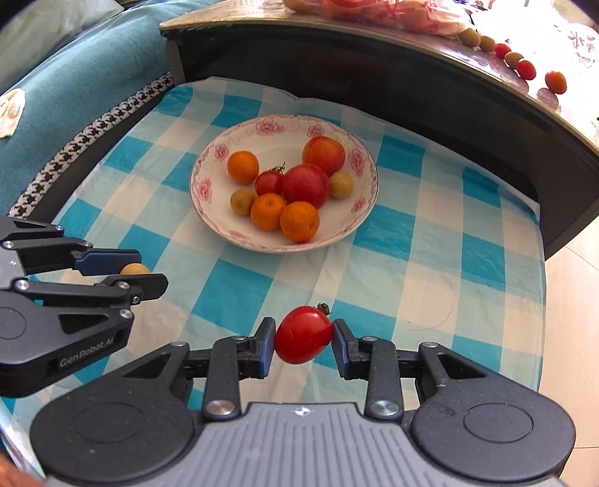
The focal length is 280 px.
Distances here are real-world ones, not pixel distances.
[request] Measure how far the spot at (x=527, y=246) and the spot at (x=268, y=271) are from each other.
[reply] 30.2 cm.
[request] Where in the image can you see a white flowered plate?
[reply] (x=210, y=165)
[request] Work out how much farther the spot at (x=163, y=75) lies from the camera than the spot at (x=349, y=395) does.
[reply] 14.3 cm.
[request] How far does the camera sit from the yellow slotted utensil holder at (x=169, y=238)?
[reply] Not in this picture.
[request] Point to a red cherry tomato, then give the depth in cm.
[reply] (x=304, y=334), 13.3 cm
